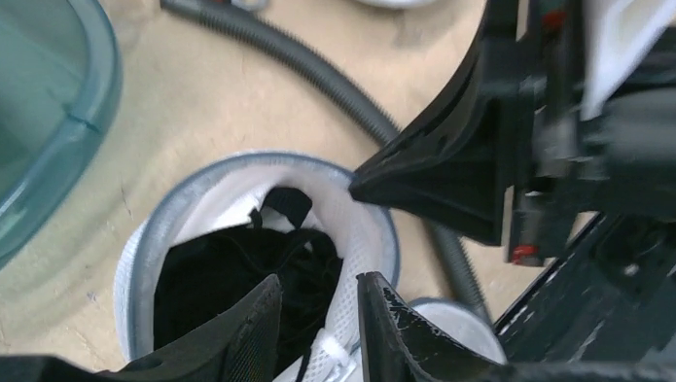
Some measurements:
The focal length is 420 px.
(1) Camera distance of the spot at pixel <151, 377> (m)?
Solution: 0.063
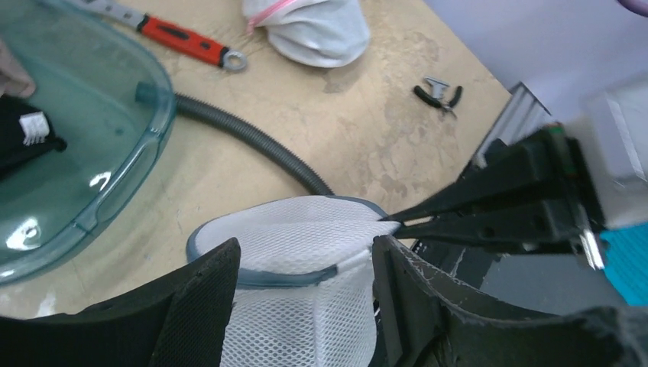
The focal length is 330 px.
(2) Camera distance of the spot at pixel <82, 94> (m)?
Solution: 0.361
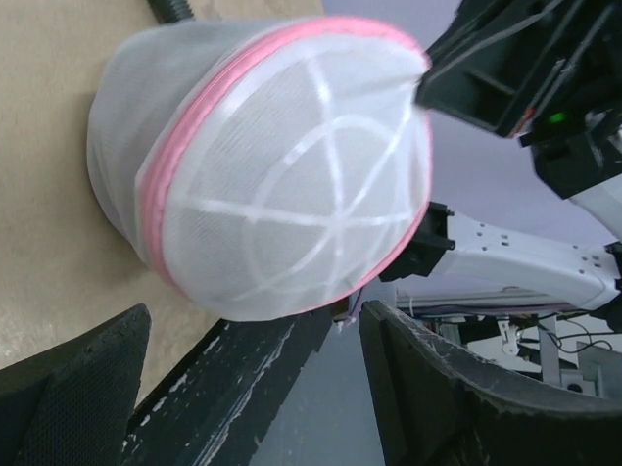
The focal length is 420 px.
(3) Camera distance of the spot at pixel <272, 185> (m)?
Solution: 0.164
